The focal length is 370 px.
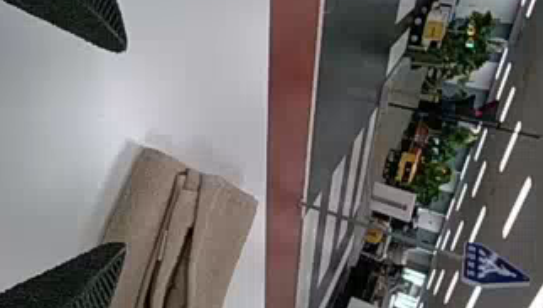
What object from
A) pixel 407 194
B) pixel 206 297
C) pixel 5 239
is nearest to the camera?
pixel 5 239

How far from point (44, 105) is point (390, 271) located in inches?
409.96

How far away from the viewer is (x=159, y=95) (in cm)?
33.2

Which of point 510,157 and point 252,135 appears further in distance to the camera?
point 510,157

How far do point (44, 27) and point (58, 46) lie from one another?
0.55 inches

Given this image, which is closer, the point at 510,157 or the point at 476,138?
the point at 510,157

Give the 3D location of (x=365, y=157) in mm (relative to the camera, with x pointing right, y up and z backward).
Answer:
(1581, -55, -6171)

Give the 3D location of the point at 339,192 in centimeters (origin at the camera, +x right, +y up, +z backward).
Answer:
(95.3, -54.0, -511.5)

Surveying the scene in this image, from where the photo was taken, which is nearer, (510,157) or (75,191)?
(75,191)

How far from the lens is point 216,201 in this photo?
39.5 cm

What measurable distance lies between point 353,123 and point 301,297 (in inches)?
93.74

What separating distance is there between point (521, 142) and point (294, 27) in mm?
6473

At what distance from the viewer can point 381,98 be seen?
615.2 cm

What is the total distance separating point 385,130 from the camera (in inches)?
284.60

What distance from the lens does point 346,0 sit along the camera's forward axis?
11.008 ft

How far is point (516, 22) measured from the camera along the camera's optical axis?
32.924 feet

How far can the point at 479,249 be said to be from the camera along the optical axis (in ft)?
10.32

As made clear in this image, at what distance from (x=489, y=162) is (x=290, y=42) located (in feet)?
27.34

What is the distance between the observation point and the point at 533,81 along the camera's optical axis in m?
7.26

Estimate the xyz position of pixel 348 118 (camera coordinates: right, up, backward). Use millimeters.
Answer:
(946, 439, -4500)

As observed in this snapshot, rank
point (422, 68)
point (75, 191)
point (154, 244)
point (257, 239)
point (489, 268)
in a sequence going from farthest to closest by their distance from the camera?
1. point (422, 68)
2. point (489, 268)
3. point (257, 239)
4. point (154, 244)
5. point (75, 191)

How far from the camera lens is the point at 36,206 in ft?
0.83

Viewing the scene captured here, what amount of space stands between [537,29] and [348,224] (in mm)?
6395
